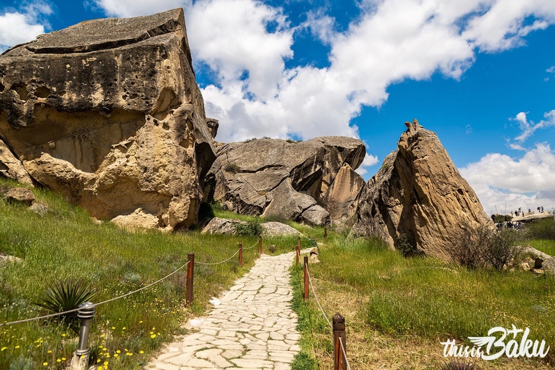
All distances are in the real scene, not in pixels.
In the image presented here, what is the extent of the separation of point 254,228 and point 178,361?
562 inches

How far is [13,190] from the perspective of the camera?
1095cm

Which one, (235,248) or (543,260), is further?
(235,248)

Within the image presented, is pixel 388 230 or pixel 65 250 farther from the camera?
pixel 388 230

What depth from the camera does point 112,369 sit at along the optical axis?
130 inches

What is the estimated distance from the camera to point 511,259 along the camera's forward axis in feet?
26.8

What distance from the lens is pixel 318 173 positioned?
100 ft

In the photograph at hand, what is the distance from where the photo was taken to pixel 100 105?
42.1 ft

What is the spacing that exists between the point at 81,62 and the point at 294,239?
13.3m

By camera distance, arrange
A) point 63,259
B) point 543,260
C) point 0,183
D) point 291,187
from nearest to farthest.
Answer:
point 63,259 < point 543,260 < point 0,183 < point 291,187

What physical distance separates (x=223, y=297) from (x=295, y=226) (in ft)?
52.7

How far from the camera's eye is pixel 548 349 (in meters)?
4.02

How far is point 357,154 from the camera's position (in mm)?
35125

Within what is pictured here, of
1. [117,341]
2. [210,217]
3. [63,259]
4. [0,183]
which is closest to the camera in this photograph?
[117,341]

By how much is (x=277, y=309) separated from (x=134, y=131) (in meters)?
10.5

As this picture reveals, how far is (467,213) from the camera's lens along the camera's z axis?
9273 millimetres

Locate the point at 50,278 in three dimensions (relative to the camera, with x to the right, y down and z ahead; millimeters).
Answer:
(-3693, 1521, 5082)

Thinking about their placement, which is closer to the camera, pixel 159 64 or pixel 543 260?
pixel 543 260

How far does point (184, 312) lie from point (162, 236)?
710cm

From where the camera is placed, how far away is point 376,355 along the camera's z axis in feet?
13.5

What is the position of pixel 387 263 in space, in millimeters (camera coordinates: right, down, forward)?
(3278, 2352, 9305)

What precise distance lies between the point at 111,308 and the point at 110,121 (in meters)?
11.0

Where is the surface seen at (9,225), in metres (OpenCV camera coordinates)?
(-6.42, 0.97, 7.48)
